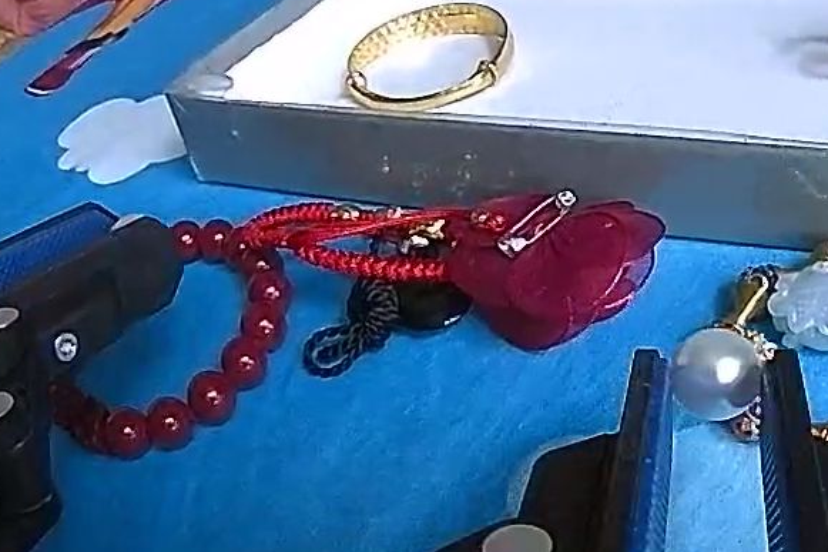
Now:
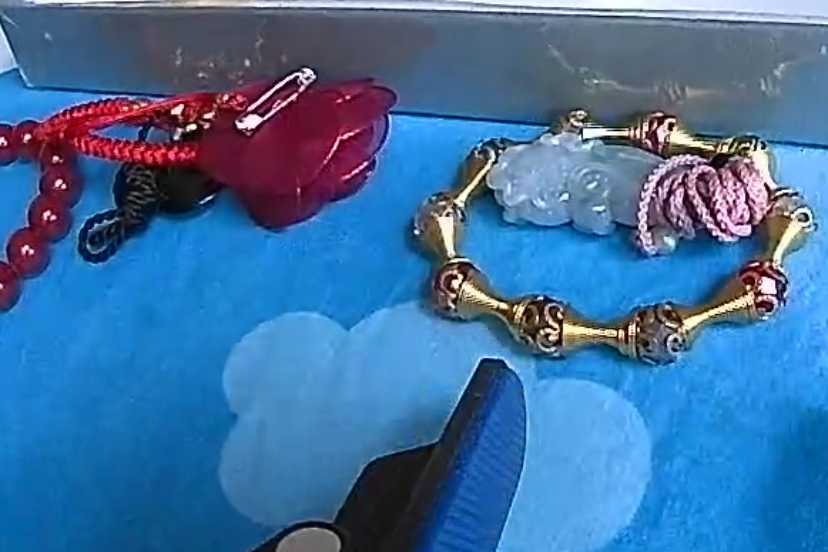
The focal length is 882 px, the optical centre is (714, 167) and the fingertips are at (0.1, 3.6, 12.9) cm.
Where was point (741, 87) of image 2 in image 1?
out of view
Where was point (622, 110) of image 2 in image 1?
out of view
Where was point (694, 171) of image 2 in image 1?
out of view
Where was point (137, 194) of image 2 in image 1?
[380, 310]
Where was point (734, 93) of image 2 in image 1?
out of view
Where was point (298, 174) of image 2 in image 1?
[574, 299]
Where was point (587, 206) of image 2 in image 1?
out of view
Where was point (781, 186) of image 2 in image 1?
out of view
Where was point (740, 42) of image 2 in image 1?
out of view
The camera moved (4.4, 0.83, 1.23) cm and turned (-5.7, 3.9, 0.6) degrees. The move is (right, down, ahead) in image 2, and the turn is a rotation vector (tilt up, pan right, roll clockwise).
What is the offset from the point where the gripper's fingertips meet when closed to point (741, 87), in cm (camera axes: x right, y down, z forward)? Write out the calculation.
In image 1: out of view, so can't triangulate
Estimated depth ≈ 18.2 cm
Right of the camera = (x - centre x) × depth / focal length = (741 - 714) × 18.2 / 882 = 0.6 cm
Down from the camera = (y - centre y) × depth / focal length = (87 - 167) × 18.2 / 882 = -1.7 cm
Offset = (right, down, depth) - fingertips = (0.6, -1.7, 18.2) - (0.1, 3.6, 12.9) = (0.5, -5.3, 5.3) cm
Between the fingers? no
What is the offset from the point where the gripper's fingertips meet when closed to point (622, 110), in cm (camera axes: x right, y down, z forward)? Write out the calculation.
In image 1: out of view, so can't triangulate
Estimated depth ≈ 19.2 cm
Right of the camera = (x - centre x) × depth / focal length = (622 - 714) × 19.2 / 882 = -2.0 cm
Down from the camera = (y - centre y) × depth / focal length = (110 - 167) × 19.2 / 882 = -1.2 cm
Offset = (right, down, depth) - fingertips = (-2.0, -1.2, 19.2) - (0.1, 3.6, 12.9) = (-2.1, -4.8, 6.3) cm
Between the fingers? no
